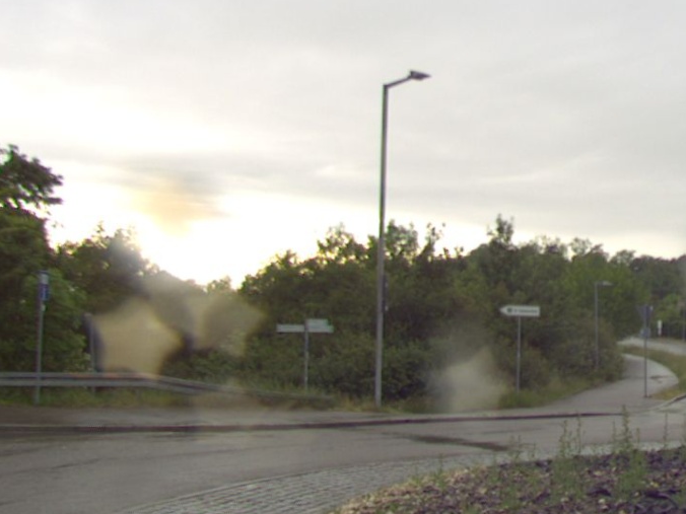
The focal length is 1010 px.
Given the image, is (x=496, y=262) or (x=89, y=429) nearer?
(x=89, y=429)

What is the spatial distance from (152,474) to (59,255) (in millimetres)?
19926

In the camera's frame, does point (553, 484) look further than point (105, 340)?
No

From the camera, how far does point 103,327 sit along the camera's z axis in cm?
3188

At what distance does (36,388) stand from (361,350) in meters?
10.6

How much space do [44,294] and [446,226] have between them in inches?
656

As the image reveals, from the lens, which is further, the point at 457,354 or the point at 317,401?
the point at 457,354

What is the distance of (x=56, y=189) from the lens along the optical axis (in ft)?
114

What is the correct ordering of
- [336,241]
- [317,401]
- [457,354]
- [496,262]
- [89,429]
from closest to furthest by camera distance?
1. [89,429]
2. [317,401]
3. [457,354]
4. [336,241]
5. [496,262]

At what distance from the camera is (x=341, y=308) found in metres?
38.3

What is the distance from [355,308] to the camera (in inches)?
1646

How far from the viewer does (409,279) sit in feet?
122

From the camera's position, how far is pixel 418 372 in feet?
109

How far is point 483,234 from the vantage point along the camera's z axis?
5038 cm

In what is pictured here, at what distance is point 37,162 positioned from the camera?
3283cm

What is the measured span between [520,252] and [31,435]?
3089cm

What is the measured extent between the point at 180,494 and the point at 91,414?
41.9ft

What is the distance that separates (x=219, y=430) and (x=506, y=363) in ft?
54.1

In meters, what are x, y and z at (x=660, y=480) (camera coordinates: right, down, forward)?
(3.07, 2.12, 9.43)

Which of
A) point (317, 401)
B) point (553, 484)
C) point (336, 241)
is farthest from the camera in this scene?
point (336, 241)

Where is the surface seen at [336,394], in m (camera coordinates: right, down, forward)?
(-0.12, 4.18, 32.06)

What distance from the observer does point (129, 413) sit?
24456 millimetres

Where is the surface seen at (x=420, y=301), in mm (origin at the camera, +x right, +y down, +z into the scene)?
(2761, 1504, 35657)
